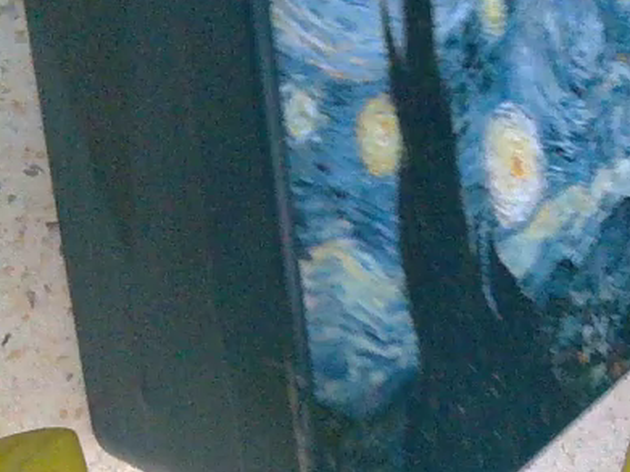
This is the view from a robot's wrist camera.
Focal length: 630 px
Please report the distance between the lens and the surface at (485, 364). Give it in inches. Round it.

Close to 4in.

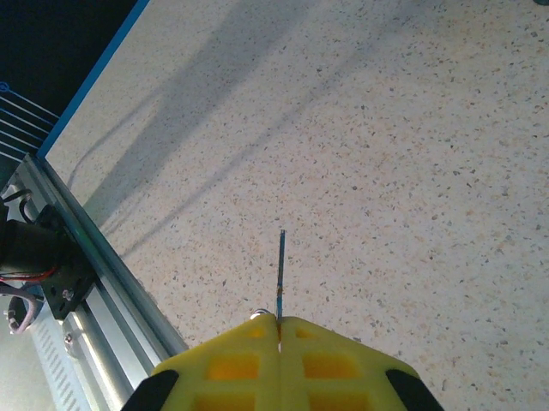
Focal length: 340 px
Please report the distance between the lens and the surface at (125, 32). Give it in inches. Round it.

Close to 25in.

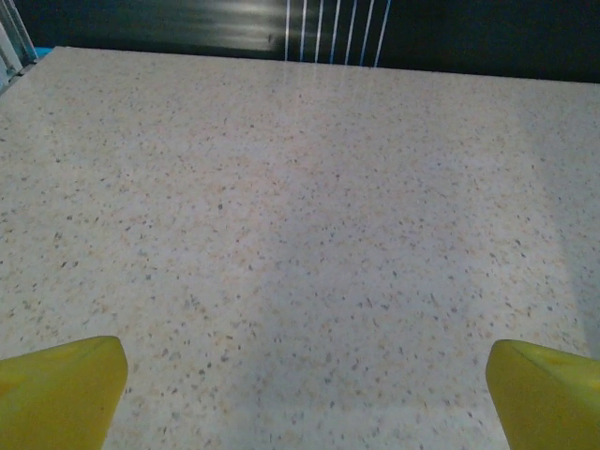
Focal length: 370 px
Please report the distance between the lens and the surface at (4, 117). Give it in inches. Round it.

Close to 12in.

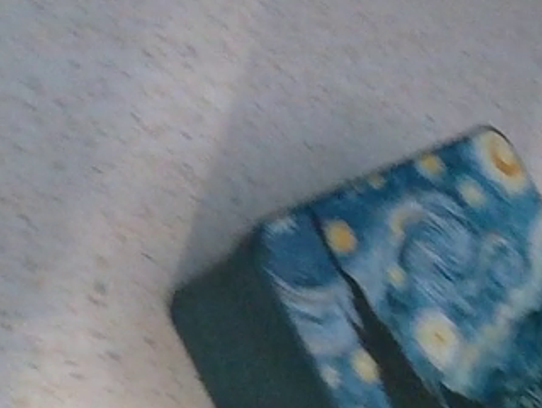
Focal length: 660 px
Please report the distance between the lens and the surface at (184, 56). Give it in inches. Round it.

Close to 13in.

